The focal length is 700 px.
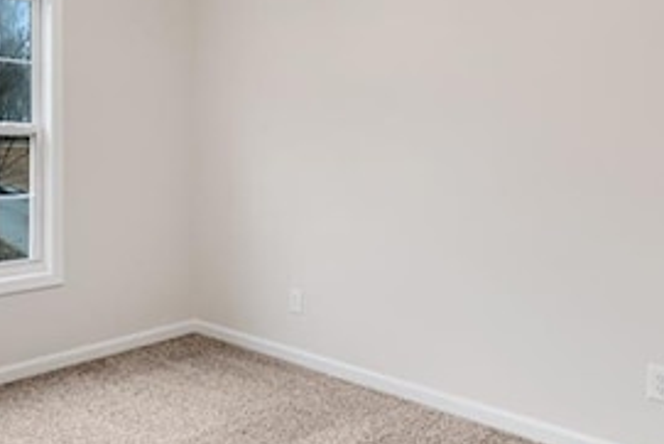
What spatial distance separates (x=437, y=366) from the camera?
3.32 metres

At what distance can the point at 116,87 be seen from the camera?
366 cm

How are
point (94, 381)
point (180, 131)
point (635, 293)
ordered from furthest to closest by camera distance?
1. point (180, 131)
2. point (94, 381)
3. point (635, 293)

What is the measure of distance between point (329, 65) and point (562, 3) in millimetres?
1117

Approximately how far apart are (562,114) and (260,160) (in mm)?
1583

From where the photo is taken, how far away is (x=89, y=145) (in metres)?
3.55

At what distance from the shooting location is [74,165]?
349cm

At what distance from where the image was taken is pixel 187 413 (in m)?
3.08

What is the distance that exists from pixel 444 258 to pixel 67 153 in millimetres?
1903

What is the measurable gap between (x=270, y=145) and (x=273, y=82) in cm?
34

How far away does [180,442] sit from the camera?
2.80m

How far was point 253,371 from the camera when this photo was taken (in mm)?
3645

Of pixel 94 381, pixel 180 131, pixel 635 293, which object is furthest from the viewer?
pixel 180 131

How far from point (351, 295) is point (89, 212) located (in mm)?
1414

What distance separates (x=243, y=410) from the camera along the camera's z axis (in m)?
3.16

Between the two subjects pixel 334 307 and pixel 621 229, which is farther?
pixel 334 307

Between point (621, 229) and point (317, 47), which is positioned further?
point (317, 47)

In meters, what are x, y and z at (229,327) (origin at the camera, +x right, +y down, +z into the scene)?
(-0.62, 0.59, 4.10)

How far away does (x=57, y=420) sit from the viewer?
2878mm

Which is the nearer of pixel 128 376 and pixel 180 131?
pixel 128 376

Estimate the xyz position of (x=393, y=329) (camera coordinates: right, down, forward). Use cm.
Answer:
(25, 48, 343)

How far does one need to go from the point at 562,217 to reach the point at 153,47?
2.30 meters

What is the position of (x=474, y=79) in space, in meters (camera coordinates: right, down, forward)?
(0.57, -0.61, 3.05)
